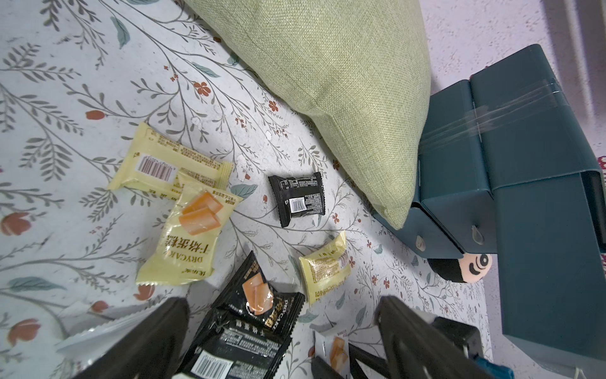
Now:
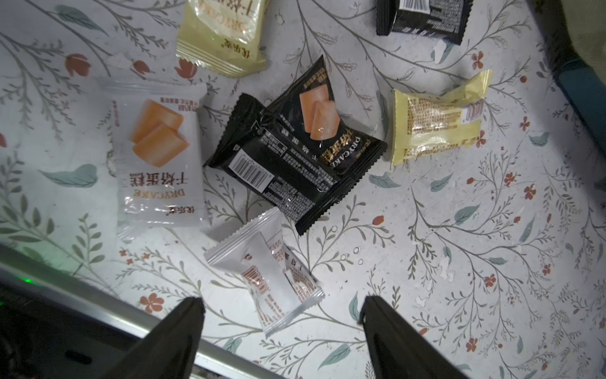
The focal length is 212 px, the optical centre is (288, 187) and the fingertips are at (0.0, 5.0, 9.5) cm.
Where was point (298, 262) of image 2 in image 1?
out of view
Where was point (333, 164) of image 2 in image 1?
[274, 327]
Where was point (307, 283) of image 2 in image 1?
out of view
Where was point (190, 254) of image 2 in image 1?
out of view
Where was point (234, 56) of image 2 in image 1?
[192, 276]
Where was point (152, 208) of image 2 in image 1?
out of view
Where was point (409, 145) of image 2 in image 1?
[317, 289]
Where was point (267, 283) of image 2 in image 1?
out of view
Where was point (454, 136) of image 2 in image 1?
[339, 277]
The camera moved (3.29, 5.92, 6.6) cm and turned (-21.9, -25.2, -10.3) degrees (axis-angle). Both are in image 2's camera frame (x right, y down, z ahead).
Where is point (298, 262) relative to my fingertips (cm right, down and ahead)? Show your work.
Same point in image 1: out of view, so can't triangulate
Depth ≈ 16.6 cm
Right of the camera ≈ 0.8 cm
Down from the camera ≈ 5.4 cm
Offset = (right, down, depth) - fingertips = (0.8, 5.4, 16.6) - (0.0, 5.0, 9.5) = (0.8, 0.4, 7.1) cm
Would closing now pinch that exact spot? no
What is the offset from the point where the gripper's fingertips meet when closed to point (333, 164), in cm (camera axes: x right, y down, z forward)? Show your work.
Same point in image 1: (274, 327)
Lens distortion: small, but non-square pixels can throw off triangulation
Depth ≈ 15.0 cm
Right of the camera = (x - centre x) · depth / focal length = (333 - 288) · 15.0 / 212 = 3.2 cm
Down from the camera = (y - centre y) · depth / focal length = (164 - 187) · 15.0 / 212 = -1.6 cm
Offset = (right, down, depth) - fingertips = (3.2, -1.6, 15.0) - (0.0, 5.0, 9.5) = (3.2, -6.6, 5.5) cm
Would closing now pinch that exact spot? no
